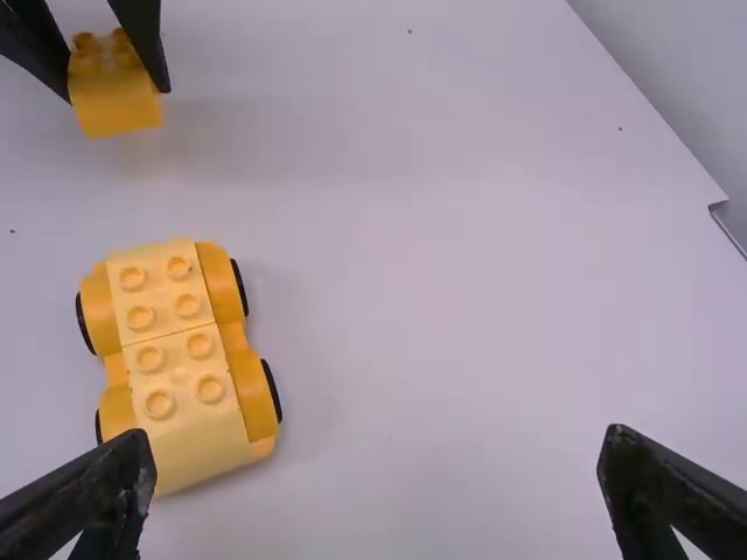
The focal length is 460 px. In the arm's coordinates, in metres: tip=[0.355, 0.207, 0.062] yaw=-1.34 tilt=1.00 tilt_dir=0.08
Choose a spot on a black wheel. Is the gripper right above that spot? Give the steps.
Black wheel: pixel (265, 366)
Spot straight below the gripper: (321, 499)
Offset right in the picture ≈ -0.027 m
Offset up in the picture ≈ 0.043 m
Picture right, in the arm's axes = (cos(yaw), sin(yaw)) = (cos(-1.34), sin(-1.34)) = (0.229, -0.973)
Picture up, in the arm's axes = (-sin(yaw), cos(yaw)) = (0.973, 0.229)
Move = offset right · picture right + offset up · picture up = -0.027 · (0.229, -0.973) + 0.043 · (0.973, 0.229) = (0.036, 0.036) m
New position = tip + move = (0.355, 0.207) + (0.036, 0.036) = (0.391, 0.243) m
Length of the move = √(0.036² + 0.036²) = 0.051 m
Lined up (within 0.02 m)? 0.051 ≥ 0.02, so no
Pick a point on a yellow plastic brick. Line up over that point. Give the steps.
Yellow plastic brick: pixel (114, 99)
Spot straight below the gripper: (321, 499)
Offset right in the picture ≈ -0.102 m
Offset up in the picture ≈ 0.148 m
Picture right, in the arm's axes = (cos(yaw), sin(yaw)) = (cos(-1.34), sin(-1.34)) = (0.229, -0.973)
Picture up, in the arm's axes = (-sin(yaw), cos(yaw)) = (0.973, 0.229)
Move = offset right · picture right + offset up · picture up = -0.102 · (0.229, -0.973) + 0.148 · (0.973, 0.229) = (0.121, 0.133) m
New position = tip + move = (0.355, 0.207) + (0.121, 0.133) = (0.476, 0.340) m
Length of the move = √(0.121² + 0.133²) = 0.180 m
Lined up already (within 0.02 m)? 0.180 ≥ 0.02, so no
